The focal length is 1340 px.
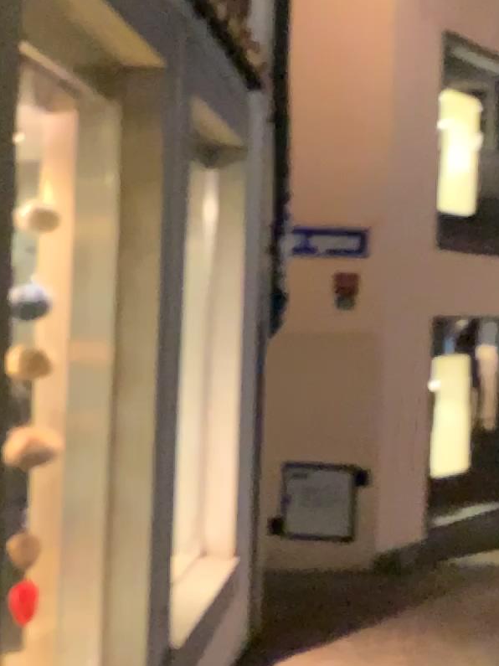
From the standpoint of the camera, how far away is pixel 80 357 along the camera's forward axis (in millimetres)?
4164

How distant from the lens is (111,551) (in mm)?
4346

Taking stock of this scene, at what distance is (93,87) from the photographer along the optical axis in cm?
404

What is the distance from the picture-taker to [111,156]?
406cm

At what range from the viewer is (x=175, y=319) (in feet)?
13.8

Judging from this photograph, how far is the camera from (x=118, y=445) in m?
4.26

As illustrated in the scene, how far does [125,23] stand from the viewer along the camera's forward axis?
3.42 metres

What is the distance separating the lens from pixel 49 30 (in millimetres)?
3352

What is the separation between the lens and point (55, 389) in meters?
4.05
